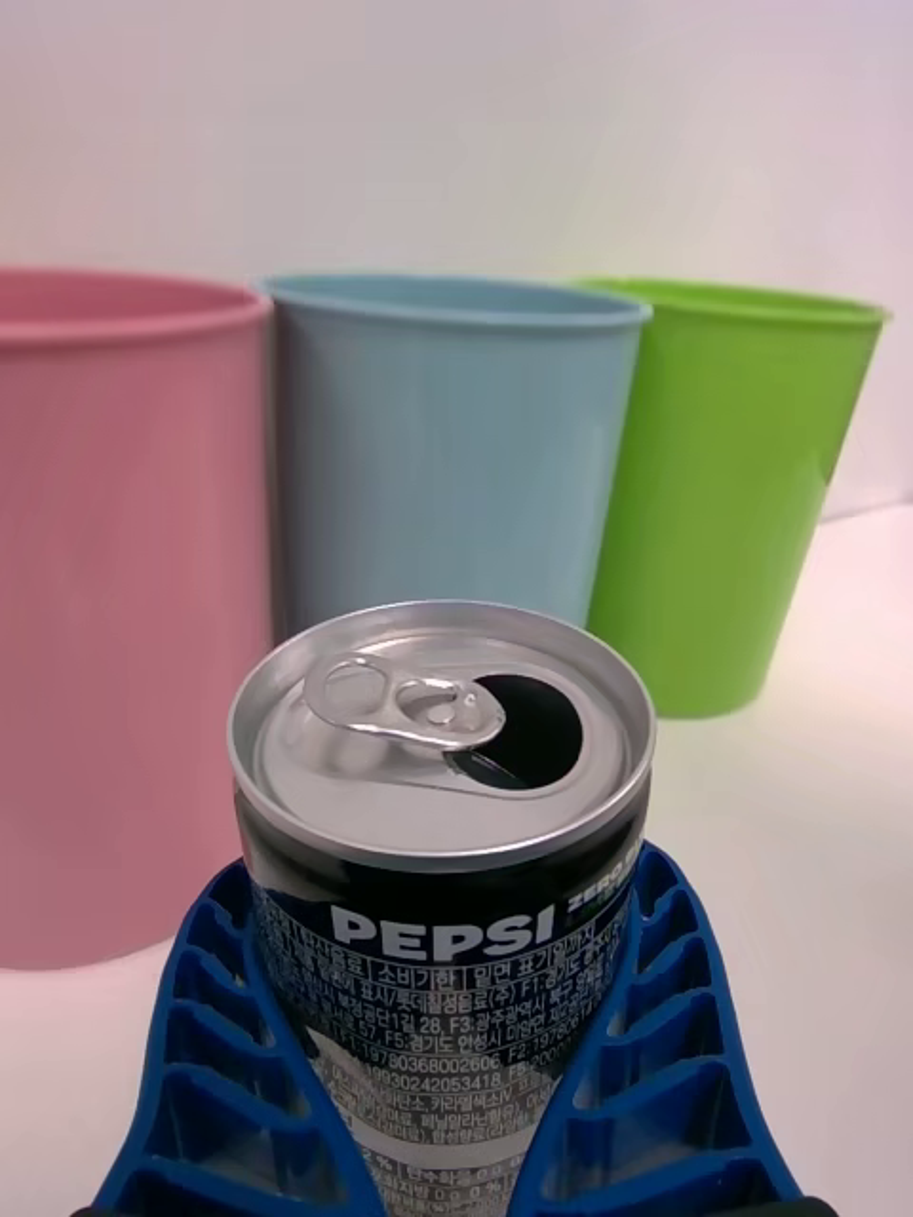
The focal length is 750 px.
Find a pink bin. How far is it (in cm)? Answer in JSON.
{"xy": [115, 611], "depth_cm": 21.7}
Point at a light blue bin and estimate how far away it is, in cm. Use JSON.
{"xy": [449, 459], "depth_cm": 27.0}
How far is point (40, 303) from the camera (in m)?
0.29
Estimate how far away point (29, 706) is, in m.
0.22
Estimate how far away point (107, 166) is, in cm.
30.6
